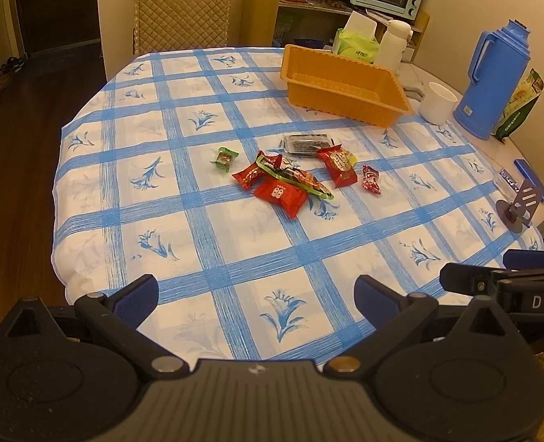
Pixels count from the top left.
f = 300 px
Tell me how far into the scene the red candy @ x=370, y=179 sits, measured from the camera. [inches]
Looks like 17.9 in.

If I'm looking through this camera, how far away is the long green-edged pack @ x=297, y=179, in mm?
Depth: 404 mm.

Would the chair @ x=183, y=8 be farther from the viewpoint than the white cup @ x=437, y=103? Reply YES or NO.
YES.

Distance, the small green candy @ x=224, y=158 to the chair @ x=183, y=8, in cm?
Roughly 104.7 cm in a straight line.

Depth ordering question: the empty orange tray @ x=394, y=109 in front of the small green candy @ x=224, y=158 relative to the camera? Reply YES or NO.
NO.

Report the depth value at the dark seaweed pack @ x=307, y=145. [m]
0.469 m, roughly.

